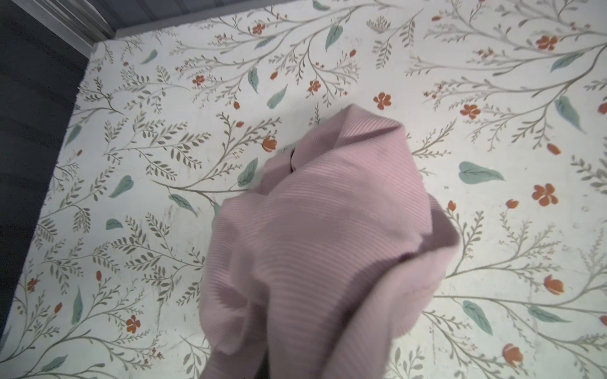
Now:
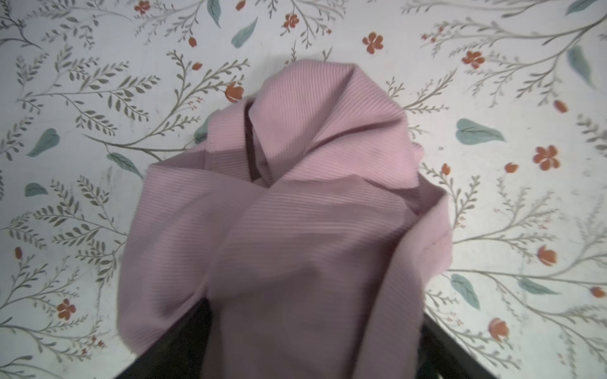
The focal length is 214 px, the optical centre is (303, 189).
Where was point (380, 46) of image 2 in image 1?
[389, 103]
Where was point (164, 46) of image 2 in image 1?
[215, 109]
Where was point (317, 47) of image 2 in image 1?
[336, 105]
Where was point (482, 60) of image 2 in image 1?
[478, 111]
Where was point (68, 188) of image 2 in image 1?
[138, 222]
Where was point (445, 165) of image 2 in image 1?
[451, 202]
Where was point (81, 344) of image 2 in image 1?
[144, 355]
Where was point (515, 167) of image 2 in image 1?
[516, 203]
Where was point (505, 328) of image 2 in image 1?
[519, 354]
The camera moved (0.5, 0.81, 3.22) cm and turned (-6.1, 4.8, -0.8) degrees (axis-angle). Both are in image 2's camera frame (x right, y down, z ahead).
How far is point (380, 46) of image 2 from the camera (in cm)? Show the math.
Match in image 1: (389, 103)
Lens distortion: small, but non-square pixels can throw off triangulation
Estimated depth: about 16.7 cm
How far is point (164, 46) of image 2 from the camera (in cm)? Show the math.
Match in image 1: (215, 109)
Lens distortion: small, but non-square pixels can throw off triangulation
Estimated depth: about 18.8 cm
